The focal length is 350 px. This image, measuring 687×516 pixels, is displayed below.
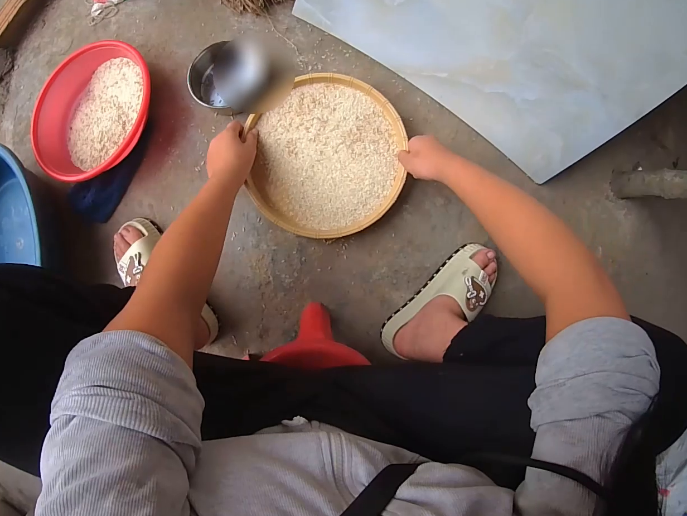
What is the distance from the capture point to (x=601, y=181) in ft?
2.071

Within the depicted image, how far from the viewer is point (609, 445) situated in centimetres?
13.5

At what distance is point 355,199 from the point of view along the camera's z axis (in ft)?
1.790

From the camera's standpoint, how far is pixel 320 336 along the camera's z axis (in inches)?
20.71

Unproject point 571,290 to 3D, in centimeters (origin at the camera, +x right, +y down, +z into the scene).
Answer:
(18.7, 2.8, 23.6)

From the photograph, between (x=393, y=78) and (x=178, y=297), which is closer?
(x=178, y=297)

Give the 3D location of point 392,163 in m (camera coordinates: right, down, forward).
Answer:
(0.080, -0.154, 0.544)

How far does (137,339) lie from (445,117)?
1.935 feet

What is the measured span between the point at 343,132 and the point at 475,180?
9.93 inches

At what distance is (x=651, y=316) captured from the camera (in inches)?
28.79

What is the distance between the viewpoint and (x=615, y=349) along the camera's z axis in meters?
0.172

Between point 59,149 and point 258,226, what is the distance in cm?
42.8

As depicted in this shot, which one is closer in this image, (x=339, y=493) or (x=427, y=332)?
(x=339, y=493)

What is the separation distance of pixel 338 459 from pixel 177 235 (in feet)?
0.813

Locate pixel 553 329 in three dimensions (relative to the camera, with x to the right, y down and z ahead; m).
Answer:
(0.177, 0.061, 0.246)

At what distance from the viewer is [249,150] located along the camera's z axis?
0.472 m

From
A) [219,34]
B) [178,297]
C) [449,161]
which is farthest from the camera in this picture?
[219,34]

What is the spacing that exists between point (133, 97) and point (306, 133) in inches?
12.47

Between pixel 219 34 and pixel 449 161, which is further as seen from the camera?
pixel 219 34

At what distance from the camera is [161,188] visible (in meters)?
0.538

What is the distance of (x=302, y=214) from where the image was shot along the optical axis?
54.7 centimetres

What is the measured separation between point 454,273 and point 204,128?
50.3 centimetres

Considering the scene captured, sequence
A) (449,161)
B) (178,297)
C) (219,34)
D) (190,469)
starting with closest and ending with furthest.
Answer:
1. (190,469)
2. (178,297)
3. (449,161)
4. (219,34)
